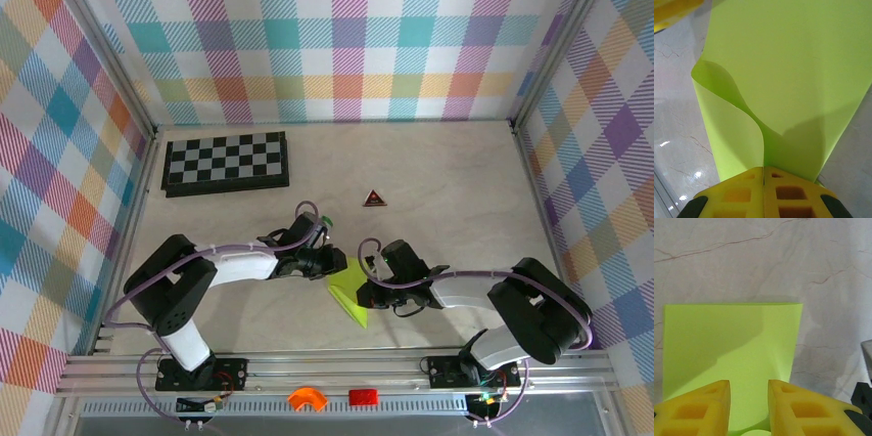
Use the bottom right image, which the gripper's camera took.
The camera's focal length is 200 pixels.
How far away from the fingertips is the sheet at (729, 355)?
Roughly 2.7cm.
